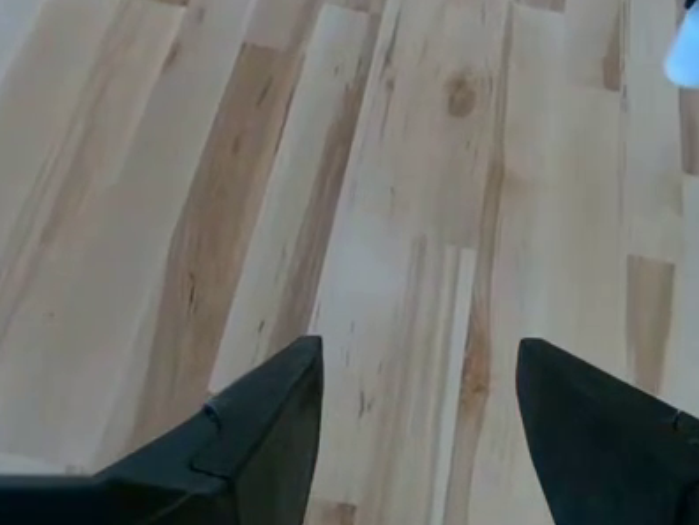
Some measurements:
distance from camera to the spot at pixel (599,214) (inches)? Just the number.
14.3
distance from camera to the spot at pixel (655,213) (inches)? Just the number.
14.5
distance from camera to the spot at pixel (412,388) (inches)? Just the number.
12.3
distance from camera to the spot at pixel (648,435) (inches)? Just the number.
2.6
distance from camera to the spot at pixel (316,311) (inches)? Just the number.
12.8
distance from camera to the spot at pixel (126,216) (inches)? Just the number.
13.4
